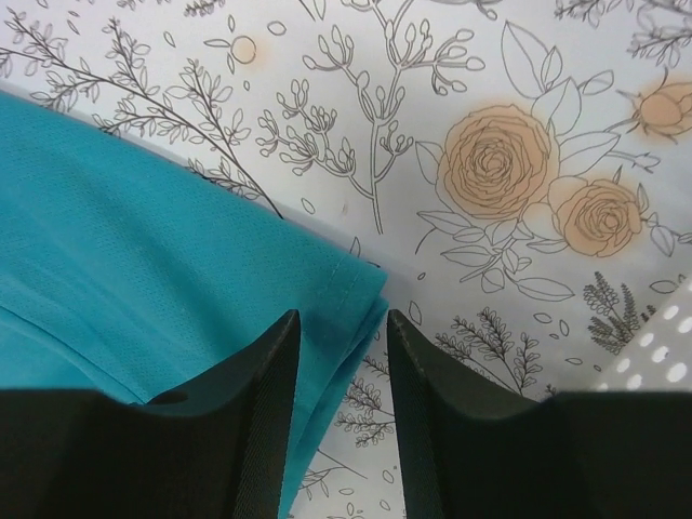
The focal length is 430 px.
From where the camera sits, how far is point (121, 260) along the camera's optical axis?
0.540 ft

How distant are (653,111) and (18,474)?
17.5 cm

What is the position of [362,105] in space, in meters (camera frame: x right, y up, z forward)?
(0.006, 0.055, 0.147)

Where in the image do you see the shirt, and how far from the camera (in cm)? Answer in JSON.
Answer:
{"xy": [141, 249], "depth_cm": 16.4}

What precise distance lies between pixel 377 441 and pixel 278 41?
0.160m

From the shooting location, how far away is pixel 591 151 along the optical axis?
141 millimetres

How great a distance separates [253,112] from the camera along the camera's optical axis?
153mm

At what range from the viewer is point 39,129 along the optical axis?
0.524ft

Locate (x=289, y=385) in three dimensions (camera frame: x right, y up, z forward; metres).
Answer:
(-0.016, -0.034, 0.117)

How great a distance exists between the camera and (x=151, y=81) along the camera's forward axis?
15.4 centimetres

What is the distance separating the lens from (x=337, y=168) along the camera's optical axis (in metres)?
0.154

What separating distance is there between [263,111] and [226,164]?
2.4 centimetres

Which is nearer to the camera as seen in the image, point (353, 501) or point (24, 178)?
point (24, 178)

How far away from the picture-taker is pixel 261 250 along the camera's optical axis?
0.526ft

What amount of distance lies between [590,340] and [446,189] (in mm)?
78

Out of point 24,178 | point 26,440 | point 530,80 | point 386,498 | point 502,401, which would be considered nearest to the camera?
point 26,440

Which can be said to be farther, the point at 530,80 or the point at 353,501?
the point at 353,501

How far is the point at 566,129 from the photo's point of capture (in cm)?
14.1
